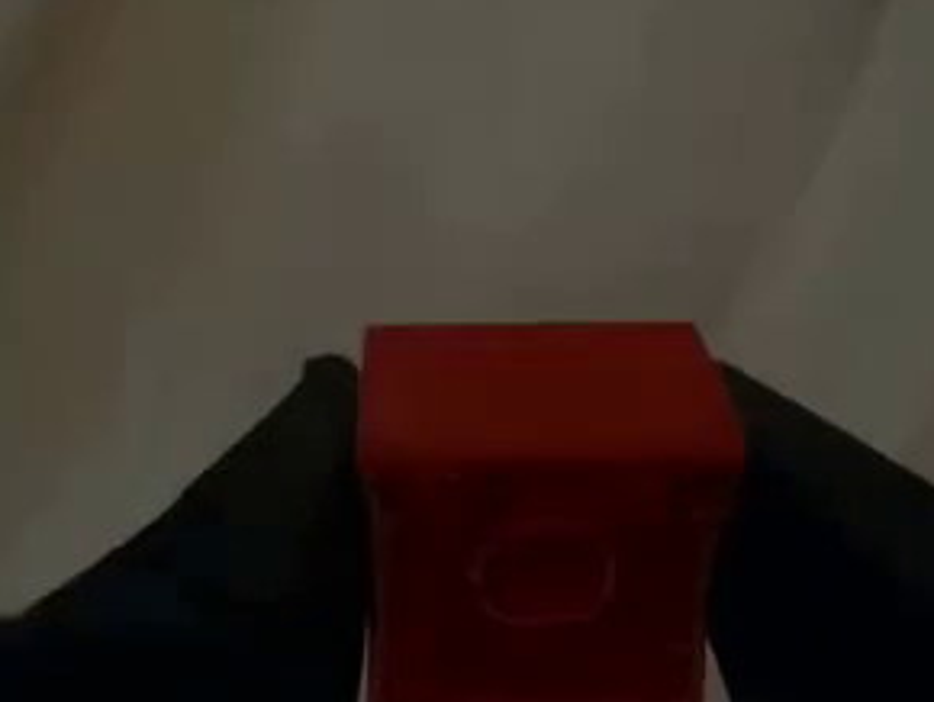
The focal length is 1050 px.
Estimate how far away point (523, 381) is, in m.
0.092
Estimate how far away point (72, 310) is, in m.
0.176
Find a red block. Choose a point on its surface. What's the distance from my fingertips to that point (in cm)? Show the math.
Where the fingertips would meet: pixel (539, 420), depth ≈ 11.0 cm
Red block: pixel (552, 436), depth ≈ 8.5 cm
Forward = object depth - fingertip depth = 8.5 - 11.0 = -2.5 cm
Right of the fingertips ≈ -0.1 cm
Down from the fingertips ≈ -0.3 cm
Distance = √(forward² + right² + down²) = √((-2.5)² + (-0.1)² + (-0.3)²) = 2.5 cm
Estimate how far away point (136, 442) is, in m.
0.179
